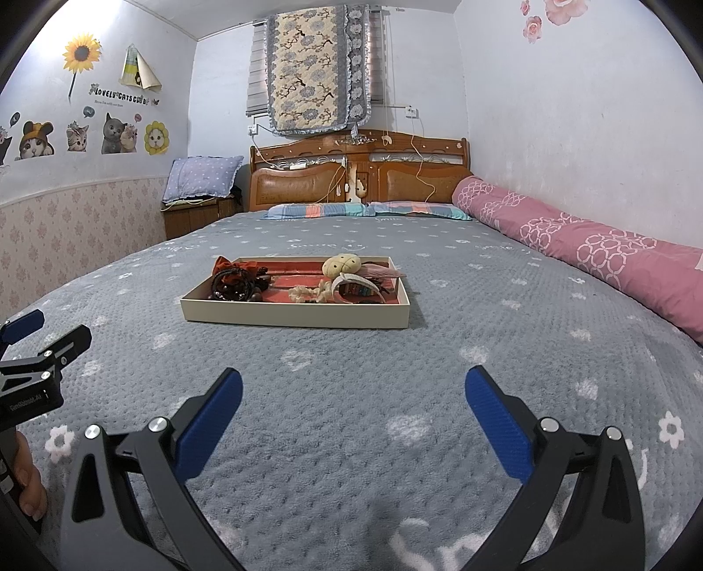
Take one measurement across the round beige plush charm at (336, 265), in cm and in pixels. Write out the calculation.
Physical span ≈ 6.2 cm
Opposite edges: (321, 270), (360, 260)
Span in pixels = √((360 − 321)² + (270 − 260)²) = 40 px
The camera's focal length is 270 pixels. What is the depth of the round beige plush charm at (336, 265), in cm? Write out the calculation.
Depth = focal length × physical span / span in pixels = 270 × 6.2 / 40 = 41.9 cm
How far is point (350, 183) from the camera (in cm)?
193.4
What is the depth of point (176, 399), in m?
0.205
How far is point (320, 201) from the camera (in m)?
1.942
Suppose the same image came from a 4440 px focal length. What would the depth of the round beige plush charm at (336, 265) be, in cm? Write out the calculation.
Depth = focal length × physical span / span in pixels = 4440 × 6.2 / 40 = 688.2 cm
